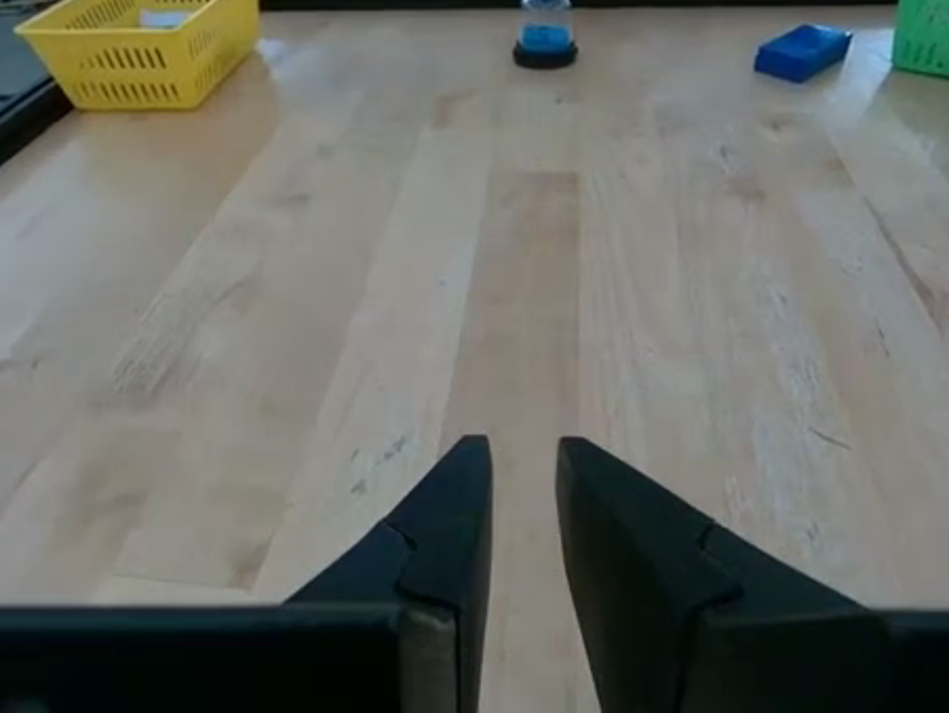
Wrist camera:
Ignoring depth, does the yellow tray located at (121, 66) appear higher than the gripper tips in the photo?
Yep.
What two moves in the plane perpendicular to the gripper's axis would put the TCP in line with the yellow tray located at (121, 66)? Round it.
You'd move 22 cm left and 7 cm up.
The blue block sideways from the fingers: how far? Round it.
Roughly 22 cm right for the blue block.
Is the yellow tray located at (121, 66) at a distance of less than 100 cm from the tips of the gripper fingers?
yep
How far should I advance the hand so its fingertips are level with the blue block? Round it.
38 cm along the approach axis.
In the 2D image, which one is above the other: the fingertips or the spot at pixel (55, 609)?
The fingertips appear above the spot at pixel (55, 609) in the 2D image.
